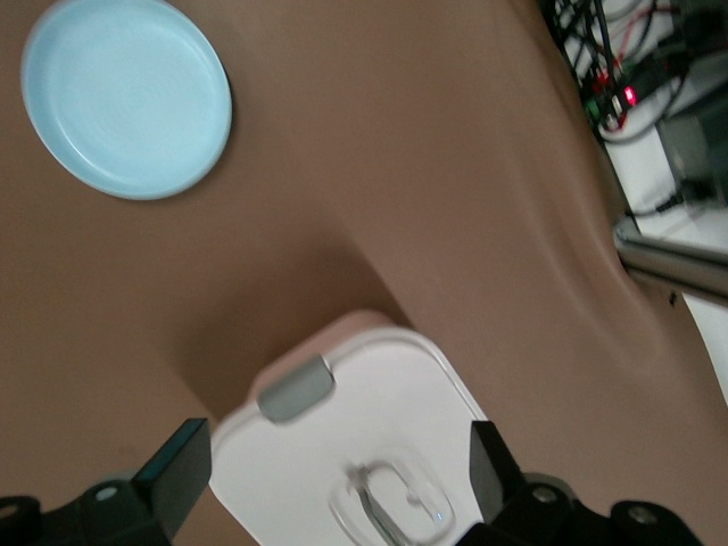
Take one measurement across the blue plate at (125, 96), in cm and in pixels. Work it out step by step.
Real size: about 18.8 cm
Edge pixels: (24, 100), (231, 100)
Size in the image = 231 - 24 = 207 px
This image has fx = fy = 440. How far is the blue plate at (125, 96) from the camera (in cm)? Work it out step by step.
Depth = focal length * real size / size in the image = 440 * 18.8 / 207 = 40.0 cm
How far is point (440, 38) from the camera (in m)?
0.461
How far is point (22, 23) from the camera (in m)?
0.405
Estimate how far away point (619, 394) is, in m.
0.605
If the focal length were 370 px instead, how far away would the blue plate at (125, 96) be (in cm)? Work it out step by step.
Depth = focal length * real size / size in the image = 370 * 18.8 / 207 = 33.6 cm
